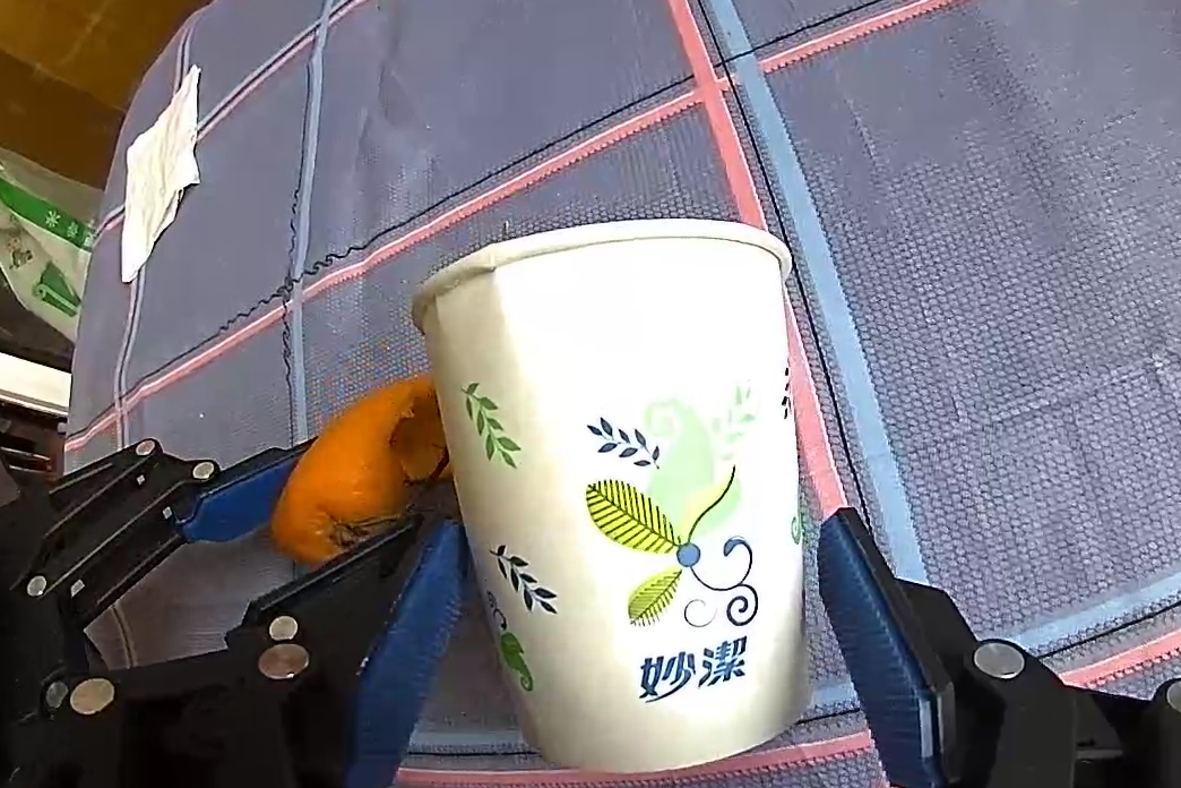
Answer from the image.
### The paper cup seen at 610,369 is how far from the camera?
3.9 in

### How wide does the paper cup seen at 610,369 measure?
2.1 in

